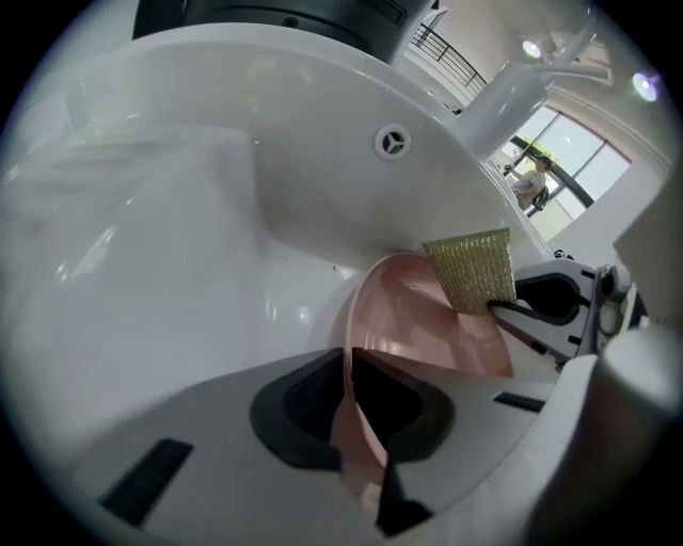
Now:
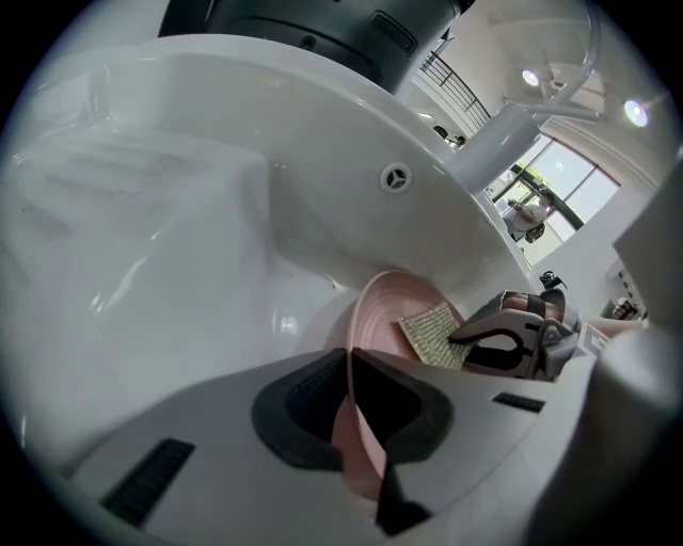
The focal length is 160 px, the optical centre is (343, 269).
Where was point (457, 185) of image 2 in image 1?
[459, 146]
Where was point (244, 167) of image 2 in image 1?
[222, 145]
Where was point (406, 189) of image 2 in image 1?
[405, 154]
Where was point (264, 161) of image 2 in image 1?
[246, 138]
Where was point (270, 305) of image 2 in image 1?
[266, 293]
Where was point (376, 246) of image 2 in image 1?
[378, 222]
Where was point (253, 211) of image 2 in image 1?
[236, 191]
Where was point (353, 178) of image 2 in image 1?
[345, 146]
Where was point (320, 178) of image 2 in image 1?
[308, 149]
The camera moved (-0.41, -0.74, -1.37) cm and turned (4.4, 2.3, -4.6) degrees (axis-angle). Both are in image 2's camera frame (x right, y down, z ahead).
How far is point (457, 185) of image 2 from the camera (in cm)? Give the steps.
Same point in image 1: (459, 146)
Lens distortion: too large to triangulate
Depth ≈ 12.7 cm
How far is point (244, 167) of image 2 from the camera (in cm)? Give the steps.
Same point in image 1: (222, 145)
Lens distortion: too large to triangulate
Depth ≈ 8.0 cm
